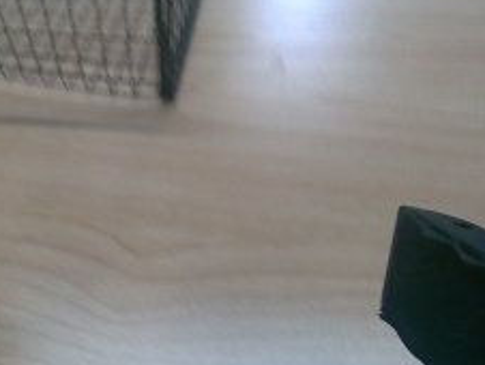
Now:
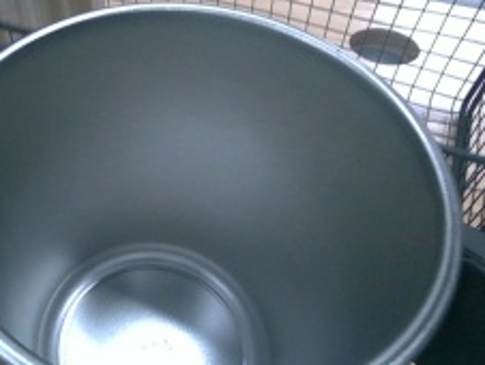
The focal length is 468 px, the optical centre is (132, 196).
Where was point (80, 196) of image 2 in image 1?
out of view
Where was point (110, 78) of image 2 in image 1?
out of view
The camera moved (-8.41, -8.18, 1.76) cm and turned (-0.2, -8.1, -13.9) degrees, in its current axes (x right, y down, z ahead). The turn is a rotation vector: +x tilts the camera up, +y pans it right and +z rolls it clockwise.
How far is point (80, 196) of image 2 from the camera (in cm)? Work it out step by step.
Match in image 1: out of view, so can't triangulate
Estimated depth: about 11.2 cm
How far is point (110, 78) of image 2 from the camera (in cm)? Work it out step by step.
Match in image 1: out of view, so can't triangulate
Estimated depth: about 9.9 cm
